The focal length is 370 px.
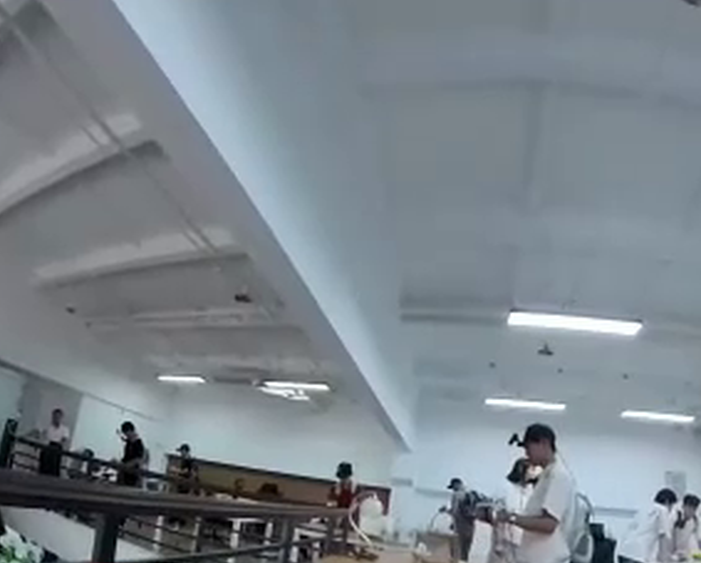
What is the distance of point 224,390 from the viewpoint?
233.33 inches

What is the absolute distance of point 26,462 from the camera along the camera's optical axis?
154.73 inches

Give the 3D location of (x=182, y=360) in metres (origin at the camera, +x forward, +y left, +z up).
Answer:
(6.032, 2.888, -1.217)

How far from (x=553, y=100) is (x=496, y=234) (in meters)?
1.32

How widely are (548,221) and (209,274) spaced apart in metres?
3.54

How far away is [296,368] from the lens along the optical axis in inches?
228.00

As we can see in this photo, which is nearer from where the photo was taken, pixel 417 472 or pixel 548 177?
pixel 548 177

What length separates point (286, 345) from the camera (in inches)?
214.37

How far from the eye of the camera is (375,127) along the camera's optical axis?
9.508ft

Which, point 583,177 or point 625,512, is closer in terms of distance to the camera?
point 583,177

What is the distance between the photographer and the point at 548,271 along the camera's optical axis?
366.7 cm

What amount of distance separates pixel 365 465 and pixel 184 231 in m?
3.96

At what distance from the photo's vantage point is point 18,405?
442.7 cm

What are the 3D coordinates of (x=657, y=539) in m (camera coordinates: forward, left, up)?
(2.258, -2.900, -2.092)

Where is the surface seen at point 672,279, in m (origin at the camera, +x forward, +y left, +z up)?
(3.241, -3.237, 0.272)

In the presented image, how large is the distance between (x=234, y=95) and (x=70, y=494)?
138.6 centimetres

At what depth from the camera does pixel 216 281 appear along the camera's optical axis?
442.4 centimetres

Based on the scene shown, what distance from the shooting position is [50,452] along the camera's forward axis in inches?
160.40

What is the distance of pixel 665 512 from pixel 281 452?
500.9 cm

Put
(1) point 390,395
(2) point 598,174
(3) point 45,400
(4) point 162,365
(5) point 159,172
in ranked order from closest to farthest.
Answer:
(2) point 598,174, (5) point 159,172, (1) point 390,395, (3) point 45,400, (4) point 162,365

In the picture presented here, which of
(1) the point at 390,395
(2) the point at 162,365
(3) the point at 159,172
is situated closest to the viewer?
(3) the point at 159,172

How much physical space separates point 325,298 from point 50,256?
440.9 cm

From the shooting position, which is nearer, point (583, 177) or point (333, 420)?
point (583, 177)
